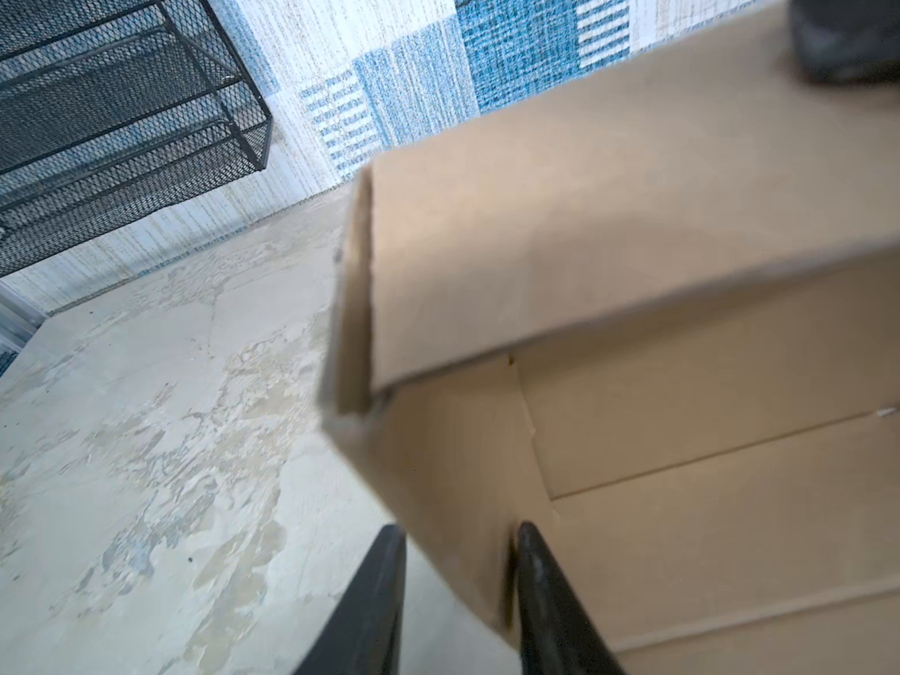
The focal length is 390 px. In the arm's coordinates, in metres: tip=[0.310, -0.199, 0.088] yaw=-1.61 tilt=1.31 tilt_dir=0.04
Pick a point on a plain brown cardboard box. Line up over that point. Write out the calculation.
Plain brown cardboard box: at (761, 501)
Spot straight below the gripper: (512, 617)
Offset right in the image ≈ 0.094 m
Offset up in the image ≈ 0.026 m
Image right, in the arm's axes = (cos(yaw), sin(yaw)) = (cos(-1.61), sin(-1.61)) = (-0.039, -0.999)
Image up, in the arm's axes = (-sin(yaw), cos(yaw)) = (0.999, -0.039)
Move = offset right × image right + offset up × image up = 0.094 × (-0.039, -0.999) + 0.026 × (0.999, -0.039) = (0.022, -0.095) m
Target = tip + move = (0.310, -0.199) + (0.022, -0.095) = (0.332, -0.294) m
Length of the move = √(0.022² + (-0.095)²) = 0.098 m
Lined up before moving (within 0.02 m)? 0.098 ≥ 0.02, so no
